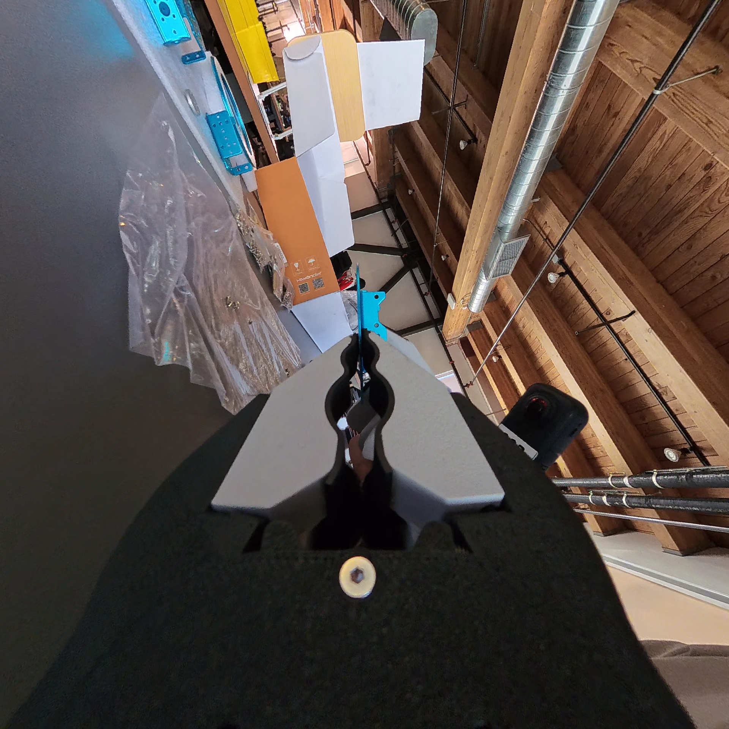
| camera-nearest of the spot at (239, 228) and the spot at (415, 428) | The spot at (415, 428) |
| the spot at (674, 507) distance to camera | 2.53 m |
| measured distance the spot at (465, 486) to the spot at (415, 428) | 0.02 m |
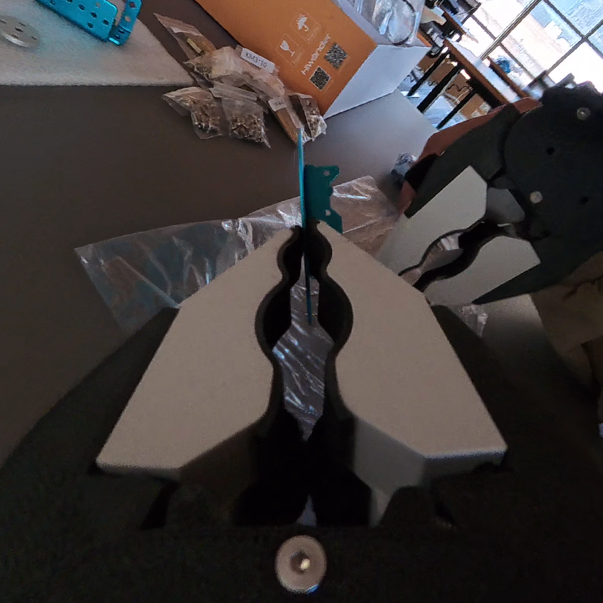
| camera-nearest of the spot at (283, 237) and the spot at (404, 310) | The spot at (404, 310) |
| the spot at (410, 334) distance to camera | 0.09 m |
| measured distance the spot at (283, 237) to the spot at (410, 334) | 0.05 m |
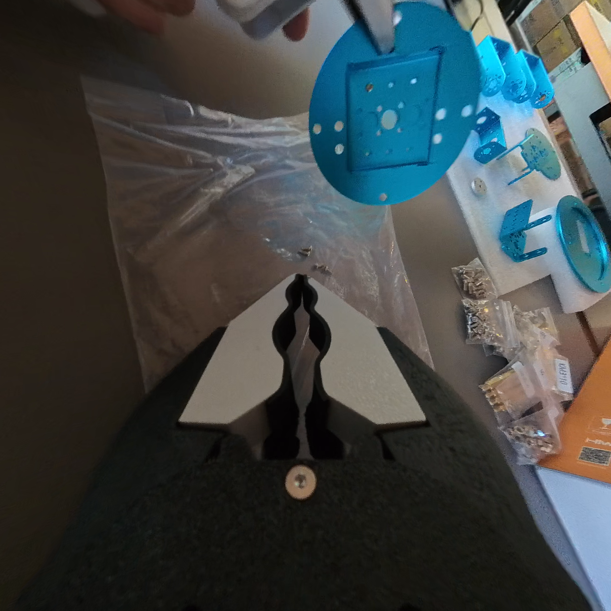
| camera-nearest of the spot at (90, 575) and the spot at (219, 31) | The spot at (90, 575) |
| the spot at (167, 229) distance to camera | 0.14 m |
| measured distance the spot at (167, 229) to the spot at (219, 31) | 0.16 m |
